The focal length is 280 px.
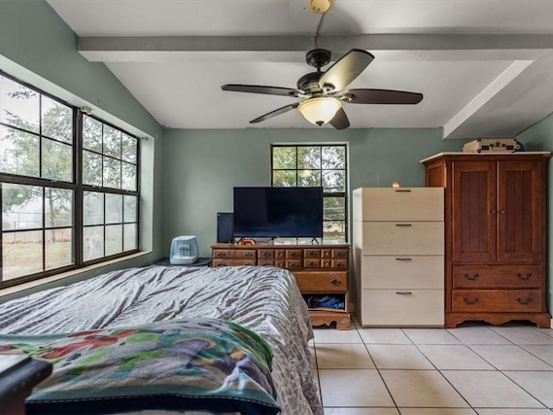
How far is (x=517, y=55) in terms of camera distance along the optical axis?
1.97 meters

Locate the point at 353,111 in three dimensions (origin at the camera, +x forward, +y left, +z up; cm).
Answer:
(305, -85, 106)

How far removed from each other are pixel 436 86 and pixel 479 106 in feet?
1.61

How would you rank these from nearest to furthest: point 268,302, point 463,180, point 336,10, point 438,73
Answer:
point 268,302, point 336,10, point 438,73, point 463,180

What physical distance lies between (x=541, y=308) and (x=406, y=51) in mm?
2911

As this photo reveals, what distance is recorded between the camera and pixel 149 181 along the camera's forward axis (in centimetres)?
327

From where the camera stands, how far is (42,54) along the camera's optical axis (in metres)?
1.84

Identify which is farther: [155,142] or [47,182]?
[155,142]

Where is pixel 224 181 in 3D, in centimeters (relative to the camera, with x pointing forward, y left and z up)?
(347, 63, 32)

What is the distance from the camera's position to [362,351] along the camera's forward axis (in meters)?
2.39

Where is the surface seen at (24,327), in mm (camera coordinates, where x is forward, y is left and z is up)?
(1156, 1001, -477)

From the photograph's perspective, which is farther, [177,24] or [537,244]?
[537,244]

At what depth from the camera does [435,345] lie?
2.47m

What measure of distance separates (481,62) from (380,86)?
0.79 meters

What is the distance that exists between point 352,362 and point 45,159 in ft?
9.04

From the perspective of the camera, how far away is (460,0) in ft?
5.43

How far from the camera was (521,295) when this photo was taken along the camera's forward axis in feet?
9.13

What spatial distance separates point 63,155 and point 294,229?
2140 millimetres

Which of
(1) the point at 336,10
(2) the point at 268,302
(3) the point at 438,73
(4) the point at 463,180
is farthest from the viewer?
(4) the point at 463,180

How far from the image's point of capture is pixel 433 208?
9.32 feet

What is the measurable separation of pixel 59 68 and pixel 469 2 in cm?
269

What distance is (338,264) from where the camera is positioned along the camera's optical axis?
286 cm

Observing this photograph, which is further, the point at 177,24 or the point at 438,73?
the point at 438,73
